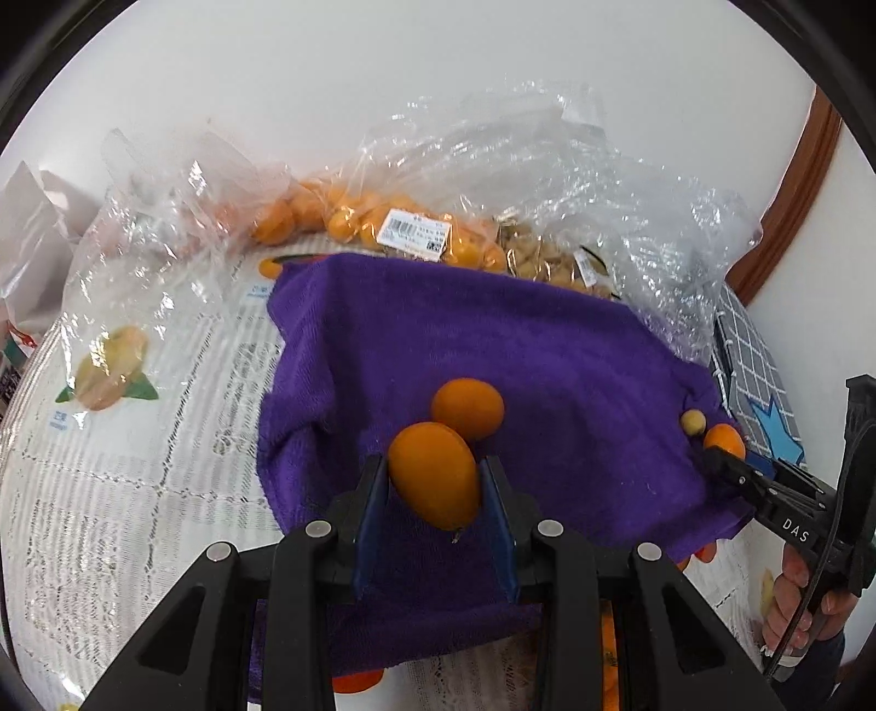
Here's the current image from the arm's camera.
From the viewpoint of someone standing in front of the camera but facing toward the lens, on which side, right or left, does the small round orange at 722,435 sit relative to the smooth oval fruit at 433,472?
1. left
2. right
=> 1. left
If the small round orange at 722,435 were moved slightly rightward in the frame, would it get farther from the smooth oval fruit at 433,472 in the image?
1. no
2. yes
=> 2. yes
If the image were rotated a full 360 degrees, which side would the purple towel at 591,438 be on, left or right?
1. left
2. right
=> 2. right
